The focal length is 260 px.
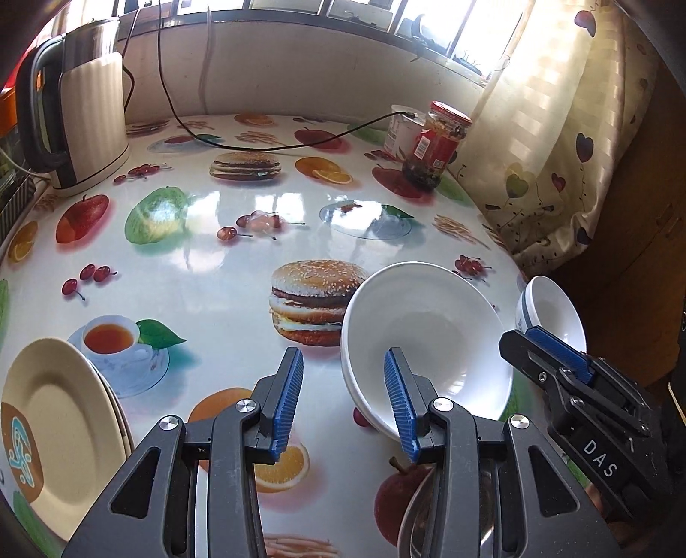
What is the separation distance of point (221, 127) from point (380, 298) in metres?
0.41

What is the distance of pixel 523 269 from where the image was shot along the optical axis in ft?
1.60

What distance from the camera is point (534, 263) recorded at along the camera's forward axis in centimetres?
47.0

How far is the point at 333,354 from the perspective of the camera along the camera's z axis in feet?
0.62

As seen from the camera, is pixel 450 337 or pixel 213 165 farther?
pixel 213 165

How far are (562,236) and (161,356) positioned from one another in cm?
71.9

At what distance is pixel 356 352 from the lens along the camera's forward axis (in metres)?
0.14

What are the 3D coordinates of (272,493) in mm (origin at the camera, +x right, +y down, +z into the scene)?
(-42, 128, 122)

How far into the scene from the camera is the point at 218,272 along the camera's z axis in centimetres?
20.2

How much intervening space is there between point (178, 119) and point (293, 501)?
565mm

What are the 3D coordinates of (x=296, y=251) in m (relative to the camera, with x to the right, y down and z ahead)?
(-0.040, -0.032, 0.237)

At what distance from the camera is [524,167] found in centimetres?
38.3

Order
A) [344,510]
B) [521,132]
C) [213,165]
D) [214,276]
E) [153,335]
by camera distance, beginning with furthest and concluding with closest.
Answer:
[521,132] > [213,165] > [214,276] > [153,335] > [344,510]

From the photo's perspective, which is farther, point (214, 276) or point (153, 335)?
point (214, 276)

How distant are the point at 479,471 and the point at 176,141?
1.553 feet

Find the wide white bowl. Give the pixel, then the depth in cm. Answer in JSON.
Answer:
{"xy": [428, 338], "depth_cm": 16.1}

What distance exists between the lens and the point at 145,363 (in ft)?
0.47

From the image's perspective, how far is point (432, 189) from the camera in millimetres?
381
